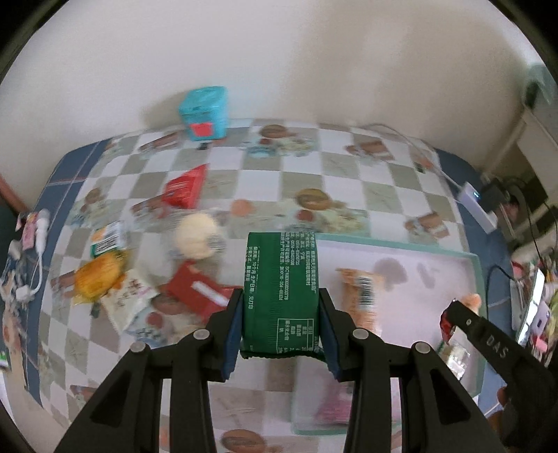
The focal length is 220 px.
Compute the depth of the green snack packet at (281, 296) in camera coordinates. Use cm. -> 10.9 centimeters.
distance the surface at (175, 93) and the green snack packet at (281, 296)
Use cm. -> 45.7 centimeters.
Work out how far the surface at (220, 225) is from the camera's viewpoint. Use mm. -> 286 millimeters.
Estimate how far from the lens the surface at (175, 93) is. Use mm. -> 332 millimeters.
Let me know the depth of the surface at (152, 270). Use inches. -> 10.0 inches.
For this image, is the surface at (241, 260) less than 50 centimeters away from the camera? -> Yep.
